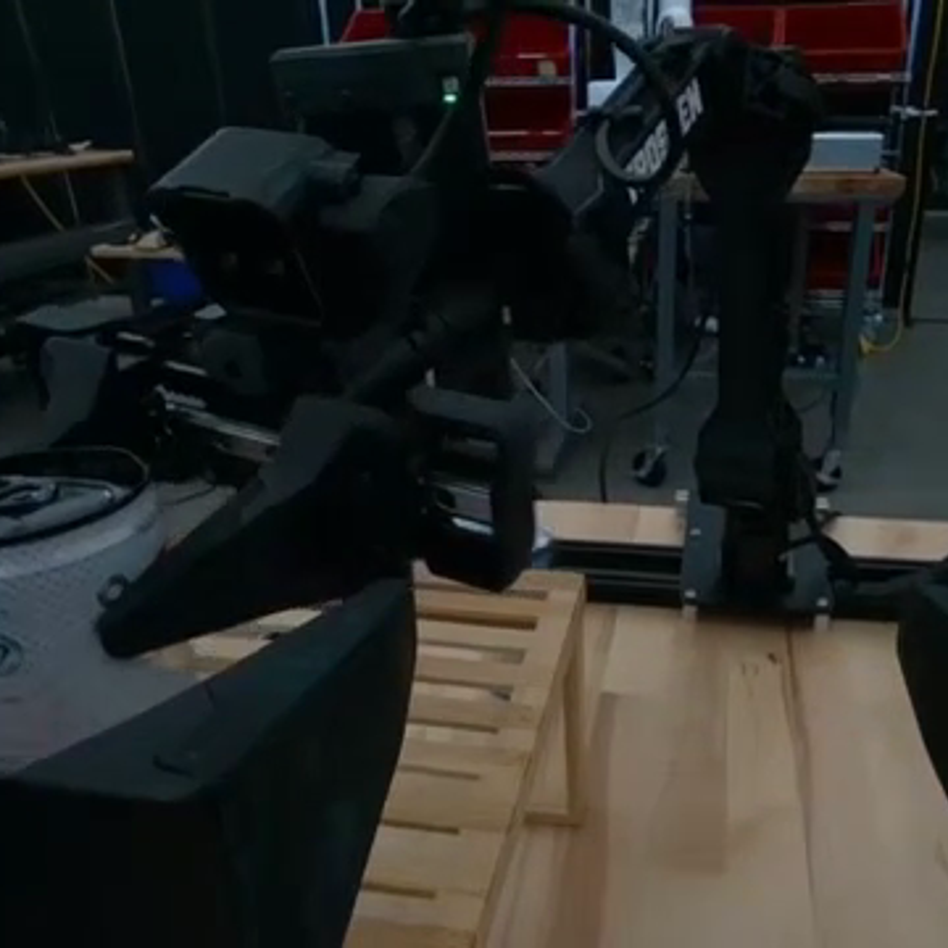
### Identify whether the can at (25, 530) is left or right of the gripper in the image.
It's left for the can at (25, 530).

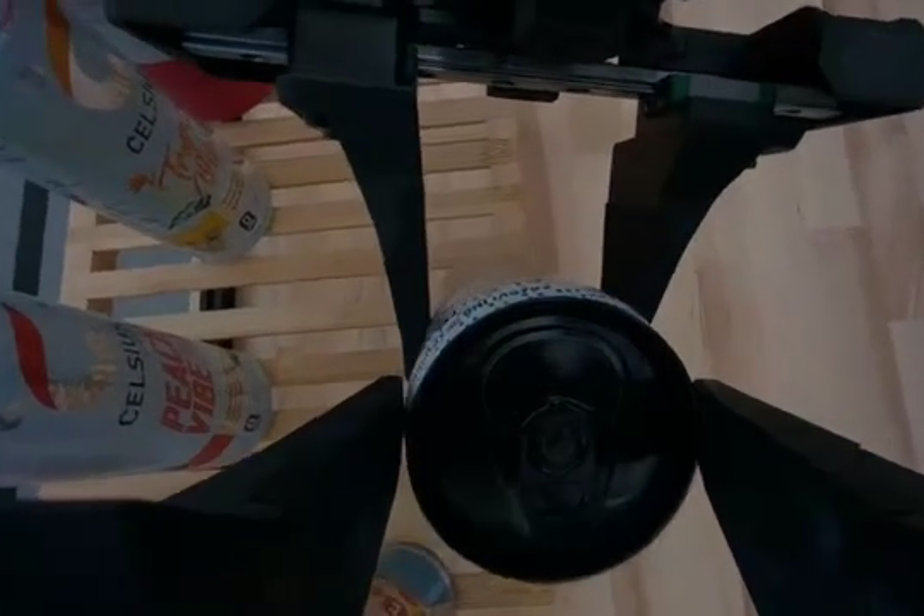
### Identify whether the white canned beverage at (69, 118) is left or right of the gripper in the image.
It's left for the white canned beverage at (69, 118).

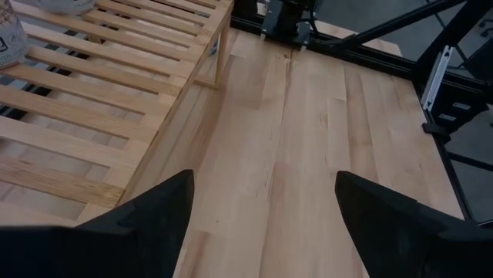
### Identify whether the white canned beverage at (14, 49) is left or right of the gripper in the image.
It's left for the white canned beverage at (14, 49).

